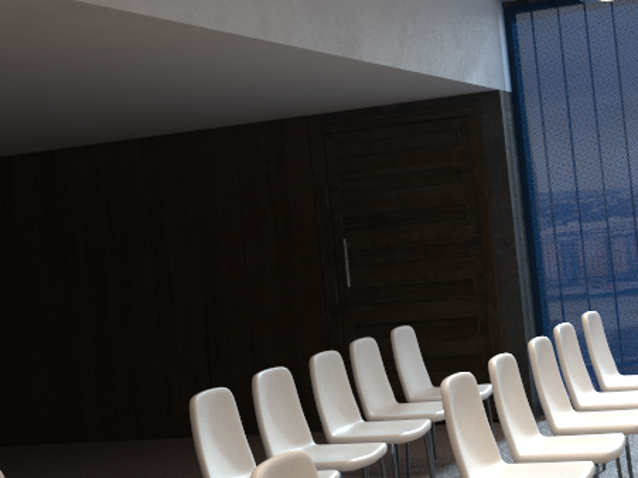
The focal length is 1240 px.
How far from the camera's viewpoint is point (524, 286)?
9164 millimetres

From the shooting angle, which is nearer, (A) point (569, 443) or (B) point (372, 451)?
(A) point (569, 443)

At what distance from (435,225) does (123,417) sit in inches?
124

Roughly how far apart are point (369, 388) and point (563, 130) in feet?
9.30

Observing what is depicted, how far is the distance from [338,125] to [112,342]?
270 centimetres

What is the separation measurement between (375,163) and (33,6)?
17.2 feet

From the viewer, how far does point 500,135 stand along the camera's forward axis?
908cm

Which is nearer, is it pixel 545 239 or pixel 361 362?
pixel 361 362

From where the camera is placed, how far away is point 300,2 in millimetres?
6111

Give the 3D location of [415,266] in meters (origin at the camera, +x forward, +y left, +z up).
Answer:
(9.44, -0.73, -0.21)

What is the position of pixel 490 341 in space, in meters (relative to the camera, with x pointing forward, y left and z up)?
(9.22, -1.28, -0.76)

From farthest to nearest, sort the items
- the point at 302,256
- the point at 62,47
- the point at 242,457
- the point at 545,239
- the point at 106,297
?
the point at 106,297 → the point at 302,256 → the point at 545,239 → the point at 242,457 → the point at 62,47

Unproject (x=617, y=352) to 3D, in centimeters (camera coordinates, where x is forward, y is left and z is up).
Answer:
(903, -220, -84)

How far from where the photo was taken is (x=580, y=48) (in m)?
9.01

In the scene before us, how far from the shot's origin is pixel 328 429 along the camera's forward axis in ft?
21.8

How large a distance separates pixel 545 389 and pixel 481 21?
11.2 ft

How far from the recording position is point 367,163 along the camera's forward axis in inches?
376

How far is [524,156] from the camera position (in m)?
9.22

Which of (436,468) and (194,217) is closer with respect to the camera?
(436,468)

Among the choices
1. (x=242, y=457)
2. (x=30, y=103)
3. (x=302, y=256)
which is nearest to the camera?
(x=242, y=457)

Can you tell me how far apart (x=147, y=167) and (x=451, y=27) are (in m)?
3.25

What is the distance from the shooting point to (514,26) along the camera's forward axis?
9.21m

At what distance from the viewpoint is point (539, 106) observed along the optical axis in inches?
361
